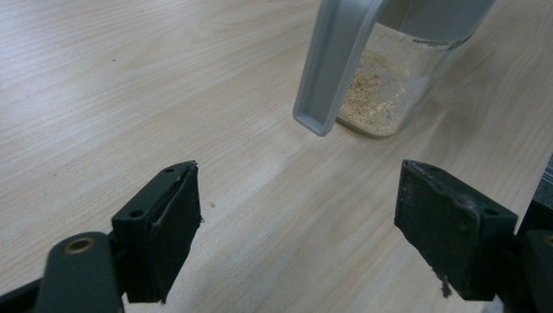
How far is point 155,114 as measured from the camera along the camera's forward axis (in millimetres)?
172

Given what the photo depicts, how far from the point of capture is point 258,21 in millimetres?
252

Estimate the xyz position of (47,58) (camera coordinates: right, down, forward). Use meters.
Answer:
(-0.157, -0.068, 0.193)

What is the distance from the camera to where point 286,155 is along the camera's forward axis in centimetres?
16.4

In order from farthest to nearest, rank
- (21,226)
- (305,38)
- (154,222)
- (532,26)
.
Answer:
1. (532,26)
2. (305,38)
3. (21,226)
4. (154,222)

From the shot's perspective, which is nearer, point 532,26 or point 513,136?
point 513,136

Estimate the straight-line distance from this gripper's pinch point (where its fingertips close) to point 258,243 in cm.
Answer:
4.1

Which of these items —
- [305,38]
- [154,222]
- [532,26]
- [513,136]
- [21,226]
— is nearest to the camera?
[154,222]

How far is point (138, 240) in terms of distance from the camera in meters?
0.06

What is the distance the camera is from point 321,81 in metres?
0.13

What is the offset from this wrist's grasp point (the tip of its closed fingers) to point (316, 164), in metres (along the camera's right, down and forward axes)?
(0.013, -0.003, 0.048)

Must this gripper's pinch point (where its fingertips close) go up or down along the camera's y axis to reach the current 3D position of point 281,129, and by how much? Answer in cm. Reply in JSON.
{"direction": "up", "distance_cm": 2.4}

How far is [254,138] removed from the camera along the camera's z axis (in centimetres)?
16.9

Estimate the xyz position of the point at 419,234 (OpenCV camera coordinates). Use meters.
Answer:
(0.043, 0.023, 0.085)

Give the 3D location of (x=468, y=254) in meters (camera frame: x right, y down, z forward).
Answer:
(0.045, 0.023, 0.066)

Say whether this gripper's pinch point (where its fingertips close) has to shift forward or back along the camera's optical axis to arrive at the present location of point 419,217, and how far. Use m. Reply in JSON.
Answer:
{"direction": "back", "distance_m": 0.030}

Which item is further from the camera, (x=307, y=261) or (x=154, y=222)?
(x=307, y=261)

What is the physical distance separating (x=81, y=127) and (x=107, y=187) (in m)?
0.05

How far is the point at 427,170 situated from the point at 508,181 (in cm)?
12.6

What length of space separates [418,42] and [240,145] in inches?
4.03

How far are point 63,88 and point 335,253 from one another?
0.625ft

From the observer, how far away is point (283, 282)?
122 millimetres

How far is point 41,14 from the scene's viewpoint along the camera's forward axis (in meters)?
0.22

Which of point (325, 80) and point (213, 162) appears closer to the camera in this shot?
point (325, 80)

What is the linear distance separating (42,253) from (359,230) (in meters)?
0.14

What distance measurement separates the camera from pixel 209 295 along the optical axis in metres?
0.12

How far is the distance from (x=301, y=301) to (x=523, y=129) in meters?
0.20
